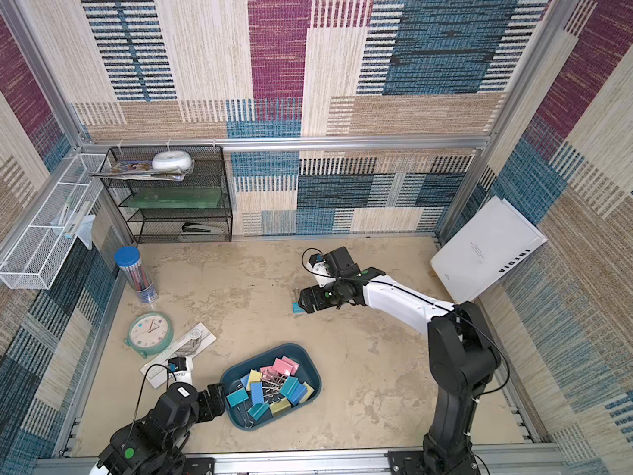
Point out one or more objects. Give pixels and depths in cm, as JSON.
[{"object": "yellow binder clip", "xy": [278, 407], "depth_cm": 83.4}, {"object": "blue binder clip", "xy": [297, 395], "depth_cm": 82.0}, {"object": "blue binder clip", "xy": [257, 390], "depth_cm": 82.7}, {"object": "yellow binder clip", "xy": [255, 376], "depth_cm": 84.7}, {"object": "teal plastic storage box", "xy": [260, 390], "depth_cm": 82.5}, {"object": "white round tape dispenser", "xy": [166, 160], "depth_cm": 90.1}]
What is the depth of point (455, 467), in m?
0.690
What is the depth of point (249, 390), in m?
0.833
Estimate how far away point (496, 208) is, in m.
0.886
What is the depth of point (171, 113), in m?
0.895
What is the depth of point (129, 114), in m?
0.895
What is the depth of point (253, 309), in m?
1.038
